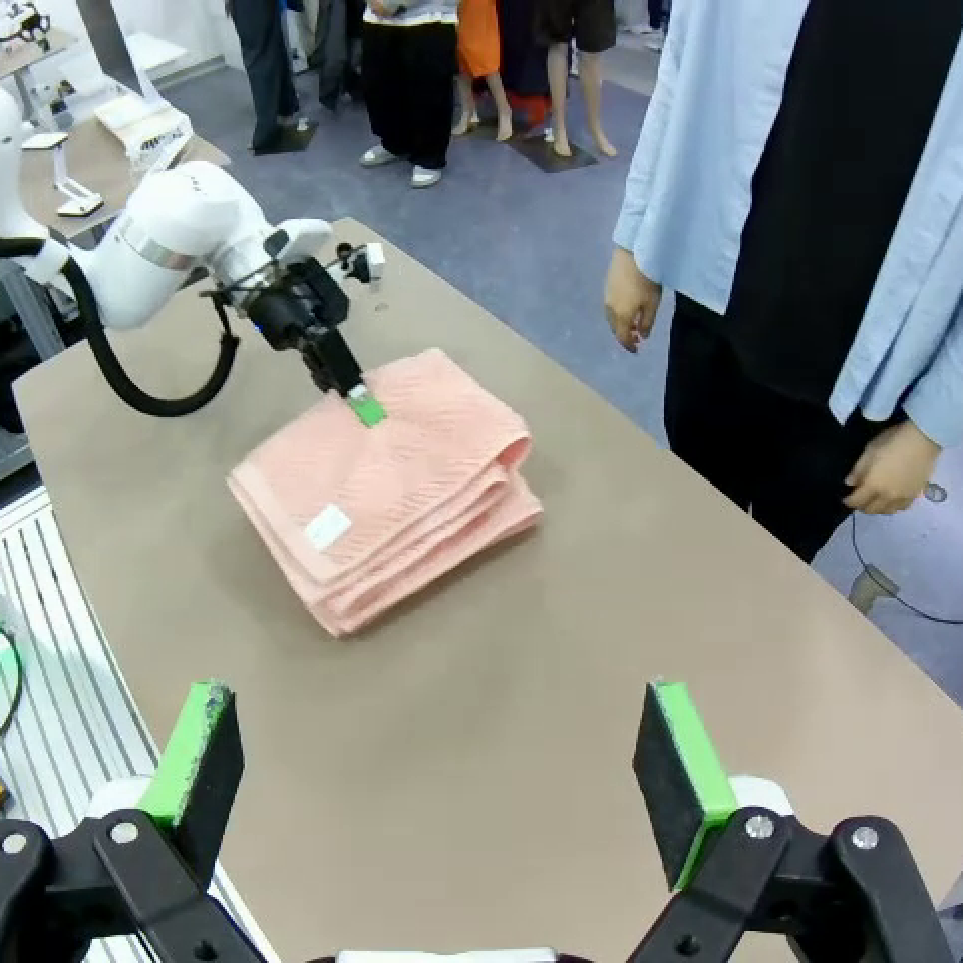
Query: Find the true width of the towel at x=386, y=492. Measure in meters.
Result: The towel at x=386, y=492: about 0.258 m.
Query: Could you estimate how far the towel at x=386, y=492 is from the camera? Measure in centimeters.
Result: I'd say 64.7 cm.
